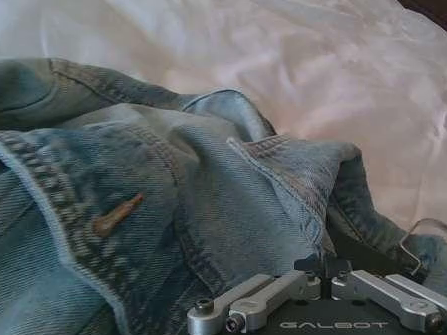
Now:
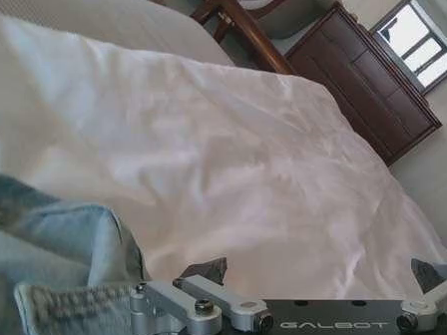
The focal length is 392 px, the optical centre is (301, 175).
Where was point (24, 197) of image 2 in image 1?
[176, 98]
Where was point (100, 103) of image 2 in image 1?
[186, 29]
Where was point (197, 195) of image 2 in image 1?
[288, 86]
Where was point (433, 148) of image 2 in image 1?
out of view
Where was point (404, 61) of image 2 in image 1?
out of view
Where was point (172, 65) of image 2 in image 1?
out of view
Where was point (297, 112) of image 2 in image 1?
[346, 1]
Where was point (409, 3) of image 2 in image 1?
out of view
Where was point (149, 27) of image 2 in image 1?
out of view
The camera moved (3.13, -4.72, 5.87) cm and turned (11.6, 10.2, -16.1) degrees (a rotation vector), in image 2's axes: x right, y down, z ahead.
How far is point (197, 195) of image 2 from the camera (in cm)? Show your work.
Same point in image 1: (288, 86)
Lens distortion: small
Corrected for the turn = (288, 86) rotated by (-11.6, -10.2, 16.1) degrees = (233, 155)
Shift in y = 155 − 195 = -40 px
Pixels from centre = 155 − 175 = -20 px
Depth = (focal length × move down − pixels from centre × move ahead) / shift = (392 × (-4.72) − (-20) × 5.87) / (-40) = (-1850.24 − (-117.4)) / (-40) = -1732.84 / (-40) = 43.3 cm
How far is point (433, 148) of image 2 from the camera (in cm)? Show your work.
Same point in image 1: out of view, so can't triangulate
Depth by eye ≈ 312.7 cm
